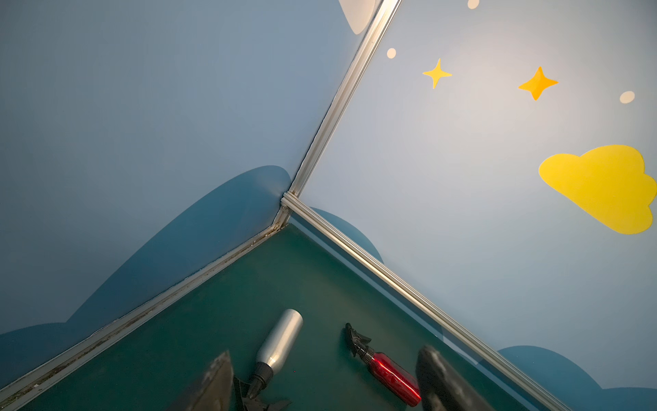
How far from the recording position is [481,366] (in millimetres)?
711

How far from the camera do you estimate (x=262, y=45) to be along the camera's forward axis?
301 millimetres

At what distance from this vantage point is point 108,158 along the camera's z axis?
8.77 inches

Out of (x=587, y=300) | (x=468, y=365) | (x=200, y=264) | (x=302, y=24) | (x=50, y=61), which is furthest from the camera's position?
(x=468, y=365)

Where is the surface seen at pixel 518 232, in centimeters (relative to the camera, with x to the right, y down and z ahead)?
(48.5, 1.3, 57.3)

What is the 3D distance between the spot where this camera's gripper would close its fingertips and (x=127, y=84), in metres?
0.26

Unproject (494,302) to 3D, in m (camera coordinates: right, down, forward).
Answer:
(0.480, 0.199, 0.648)

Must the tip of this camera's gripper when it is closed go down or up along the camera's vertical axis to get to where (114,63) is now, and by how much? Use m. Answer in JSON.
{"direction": "up", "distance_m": 0.174}

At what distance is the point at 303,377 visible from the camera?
409 millimetres

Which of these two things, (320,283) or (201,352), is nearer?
(201,352)

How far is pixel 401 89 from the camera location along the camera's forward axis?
0.56 meters

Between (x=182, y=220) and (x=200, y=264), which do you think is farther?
(x=200, y=264)

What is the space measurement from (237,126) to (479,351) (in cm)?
81.5

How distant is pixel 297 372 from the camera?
410mm

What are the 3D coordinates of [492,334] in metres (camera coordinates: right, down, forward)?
(0.498, 0.296, 0.678)

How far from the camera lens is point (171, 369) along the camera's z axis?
0.32 meters

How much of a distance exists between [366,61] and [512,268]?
61.5 centimetres

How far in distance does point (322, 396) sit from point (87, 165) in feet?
1.43

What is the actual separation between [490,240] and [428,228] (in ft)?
0.49

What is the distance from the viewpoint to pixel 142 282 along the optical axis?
362 millimetres

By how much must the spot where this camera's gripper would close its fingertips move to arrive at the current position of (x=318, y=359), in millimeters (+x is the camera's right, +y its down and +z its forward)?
(-10, 189, 355)

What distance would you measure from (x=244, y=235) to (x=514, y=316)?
0.77 meters

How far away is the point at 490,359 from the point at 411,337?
0.792 feet

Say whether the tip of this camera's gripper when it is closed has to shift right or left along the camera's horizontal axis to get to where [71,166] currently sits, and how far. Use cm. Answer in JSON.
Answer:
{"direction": "left", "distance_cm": 21.9}

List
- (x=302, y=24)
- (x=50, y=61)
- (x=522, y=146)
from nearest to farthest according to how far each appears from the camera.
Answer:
(x=50, y=61), (x=302, y=24), (x=522, y=146)

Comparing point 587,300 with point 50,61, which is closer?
point 50,61

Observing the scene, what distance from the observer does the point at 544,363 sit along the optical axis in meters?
0.66
